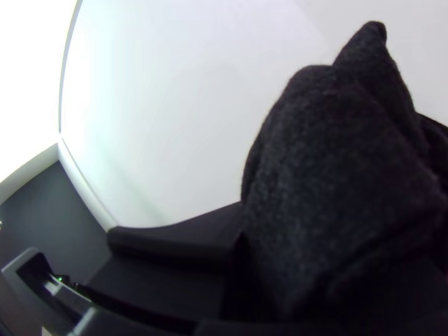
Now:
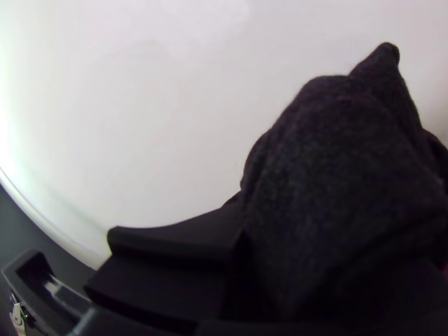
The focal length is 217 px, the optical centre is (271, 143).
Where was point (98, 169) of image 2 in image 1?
[222, 185]
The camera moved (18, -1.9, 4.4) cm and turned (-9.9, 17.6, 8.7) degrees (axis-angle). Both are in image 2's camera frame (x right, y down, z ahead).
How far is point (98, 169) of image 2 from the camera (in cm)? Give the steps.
Match in image 1: (222, 185)
Lens distortion: too large to triangulate
Estimated depth ≈ 41.8 cm
